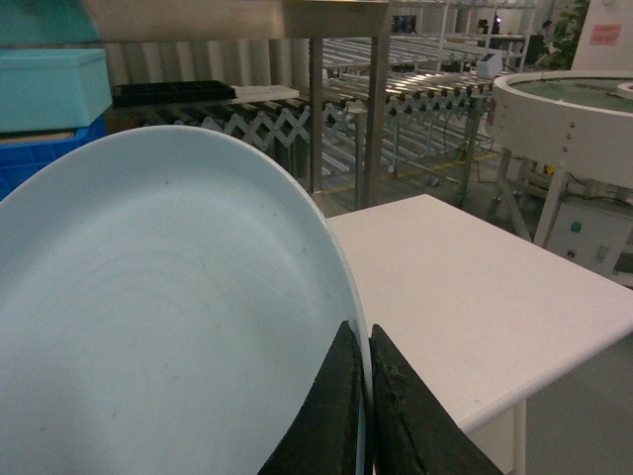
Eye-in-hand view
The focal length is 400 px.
As far as I can tell, the steel rack tier at (237, 17) is 90 centimetres from the camera.
In this image, point (431, 198) is behind point (49, 248) by roughly 79 centimetres.
From the lens, point (235, 237) is about 13 centimetres away.
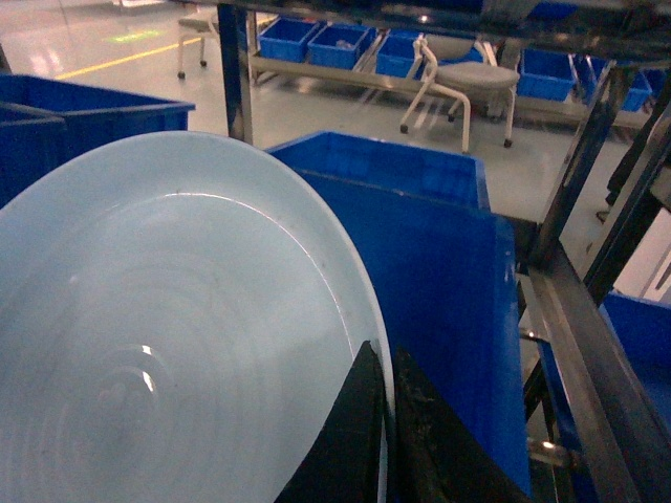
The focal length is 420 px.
As far as I can tell, point (165, 351) is 13 centimetres from the camera.
In this image, point (604, 266) is behind the tray at (178, 336) by roughly 65 centimetres.
From the lens, point (316, 302) is about 11 centimetres away.
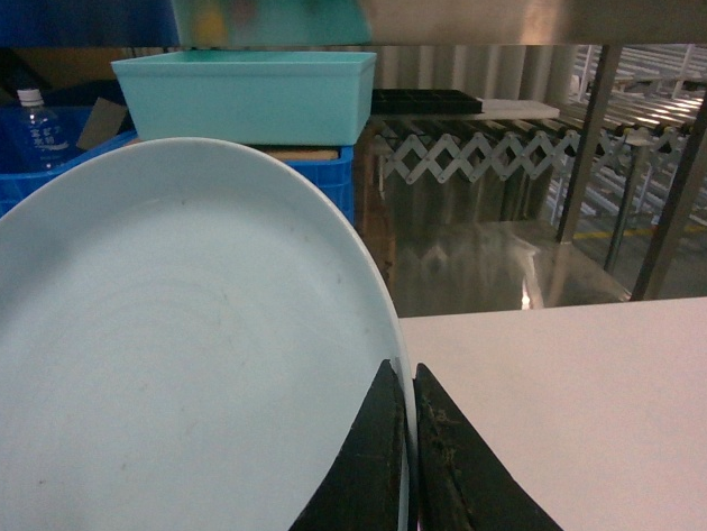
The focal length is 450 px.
As far as I can tell, point (313, 308) is 12 centimetres from the camera.
In this image, point (458, 397) is behind point (428, 445) by roughly 40 centimetres.
From the lens, point (256, 248) is about 13 centimetres away.
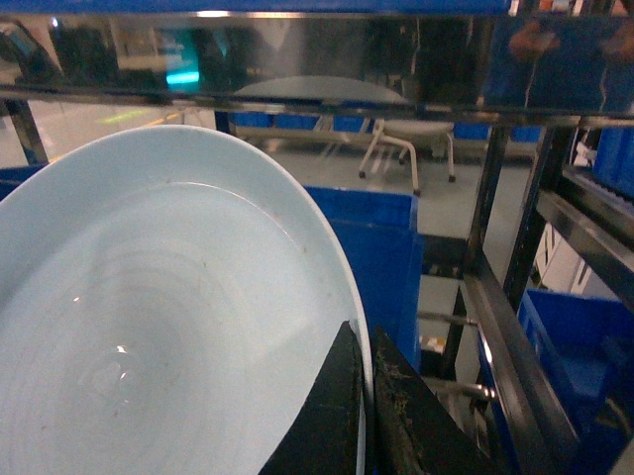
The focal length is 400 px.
As far as I can tell, the pale light-blue round plastic tray at (150, 328) is 13 centimetres from the camera.
From the lens, point (18, 427) is about 13 centimetres away.
